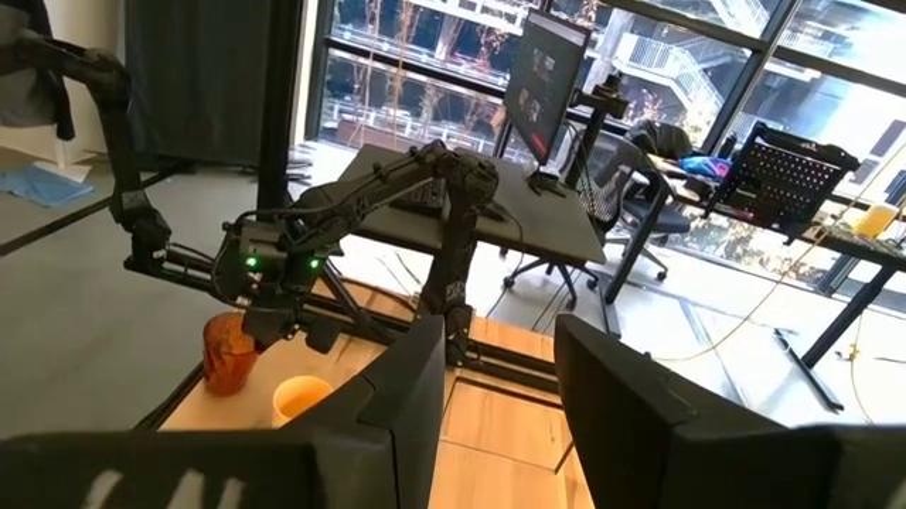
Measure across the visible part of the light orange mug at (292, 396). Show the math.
Physical size ≈ 7.7 cm
Edge pixels: (274, 409), (320, 379)
Size in pixels = √((320 − 274)² + (409 − 379)²) = 55 px
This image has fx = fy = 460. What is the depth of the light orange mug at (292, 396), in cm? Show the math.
Distance = focal length × physical size / size in pixels = 460 × 7.7 / 55 = 64.4 cm
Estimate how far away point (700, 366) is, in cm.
275.8
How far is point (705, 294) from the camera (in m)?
3.658
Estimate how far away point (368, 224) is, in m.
1.235
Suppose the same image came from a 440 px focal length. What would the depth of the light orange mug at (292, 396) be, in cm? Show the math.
Distance = focal length × physical size / size in pixels = 440 × 7.7 / 55 = 61.6 cm
